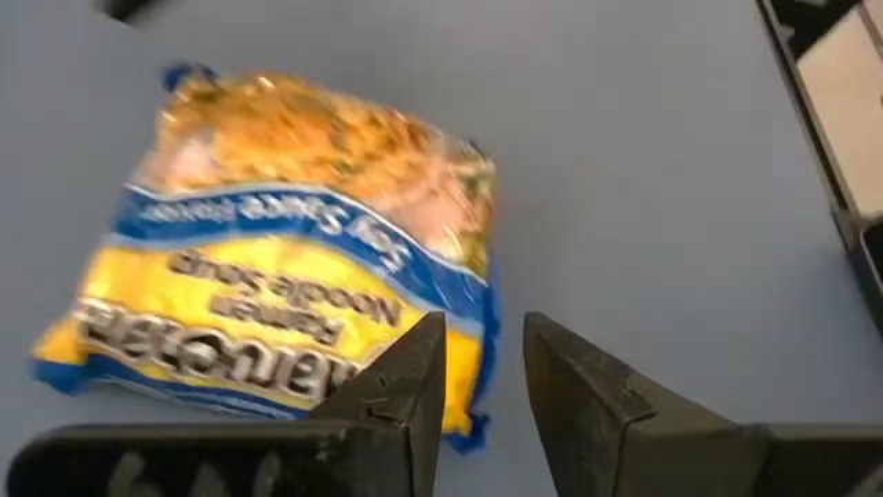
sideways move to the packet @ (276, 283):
Left: 5.8 cm
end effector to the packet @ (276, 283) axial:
1.8 cm
